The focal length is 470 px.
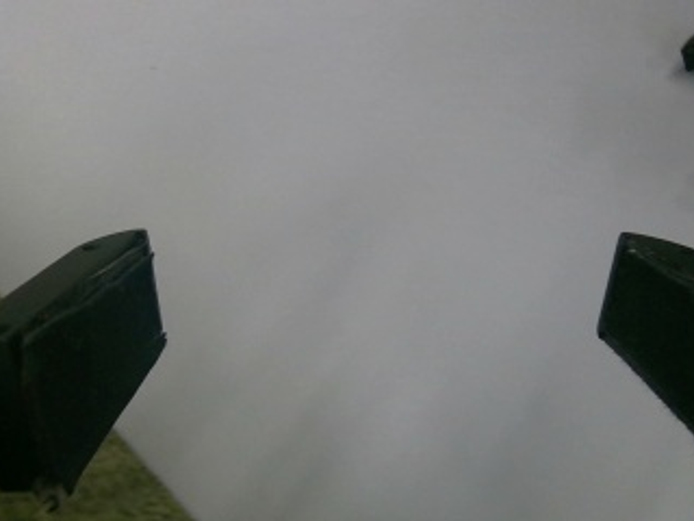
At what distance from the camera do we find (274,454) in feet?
0.677

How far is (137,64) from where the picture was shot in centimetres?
27.7

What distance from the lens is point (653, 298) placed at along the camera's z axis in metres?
0.080

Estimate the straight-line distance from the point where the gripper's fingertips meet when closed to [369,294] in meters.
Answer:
0.120

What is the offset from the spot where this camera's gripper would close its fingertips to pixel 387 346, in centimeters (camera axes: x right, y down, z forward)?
(0.9, 3.3, 11.1)

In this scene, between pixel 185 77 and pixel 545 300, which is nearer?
pixel 545 300

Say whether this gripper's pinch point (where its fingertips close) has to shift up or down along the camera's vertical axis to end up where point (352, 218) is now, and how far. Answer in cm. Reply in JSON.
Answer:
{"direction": "up", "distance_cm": 3.0}

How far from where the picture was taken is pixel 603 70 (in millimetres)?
284

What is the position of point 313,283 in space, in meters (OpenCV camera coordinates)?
(-0.017, 0.011, 0.235)

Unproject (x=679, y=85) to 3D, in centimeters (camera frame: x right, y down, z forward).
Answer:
(20.2, -10.6, 28.2)

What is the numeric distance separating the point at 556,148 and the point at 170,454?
0.828 feet

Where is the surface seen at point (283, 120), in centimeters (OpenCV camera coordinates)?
(-3.6, -7.9, 26.7)

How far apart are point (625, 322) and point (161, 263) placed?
0.208 metres

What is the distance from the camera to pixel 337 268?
0.780 feet

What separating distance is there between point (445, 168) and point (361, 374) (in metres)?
0.121

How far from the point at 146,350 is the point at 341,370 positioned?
0.142m

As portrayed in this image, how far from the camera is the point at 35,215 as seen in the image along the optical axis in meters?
0.242

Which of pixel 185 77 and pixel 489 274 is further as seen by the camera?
pixel 185 77

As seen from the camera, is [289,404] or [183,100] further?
[183,100]

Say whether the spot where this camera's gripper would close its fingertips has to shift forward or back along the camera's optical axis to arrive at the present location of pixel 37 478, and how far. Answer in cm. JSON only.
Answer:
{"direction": "back", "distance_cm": 5.0}

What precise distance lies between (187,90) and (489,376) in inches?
8.91

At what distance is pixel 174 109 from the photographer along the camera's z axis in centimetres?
26.7

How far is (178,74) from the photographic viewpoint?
275 mm

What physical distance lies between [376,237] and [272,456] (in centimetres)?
11.5

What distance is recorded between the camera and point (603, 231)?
248 millimetres
